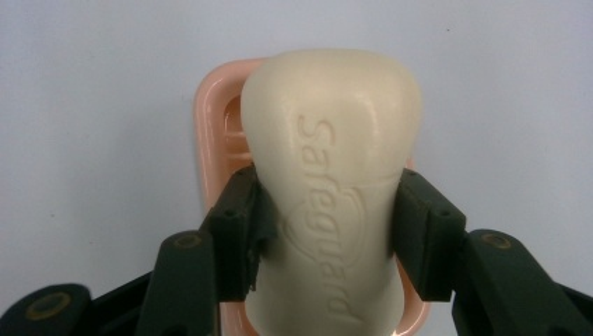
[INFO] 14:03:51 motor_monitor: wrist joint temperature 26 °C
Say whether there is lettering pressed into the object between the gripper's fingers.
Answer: Yes, there is lettering pressed into it.
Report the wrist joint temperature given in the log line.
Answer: The wrist joint temperature is 26 °C.
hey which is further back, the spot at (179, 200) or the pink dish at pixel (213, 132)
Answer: The spot at (179, 200)
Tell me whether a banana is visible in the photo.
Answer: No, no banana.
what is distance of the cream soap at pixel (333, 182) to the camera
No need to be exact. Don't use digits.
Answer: Eight centimetres
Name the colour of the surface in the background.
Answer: The surface in the background is a pale greyish white.
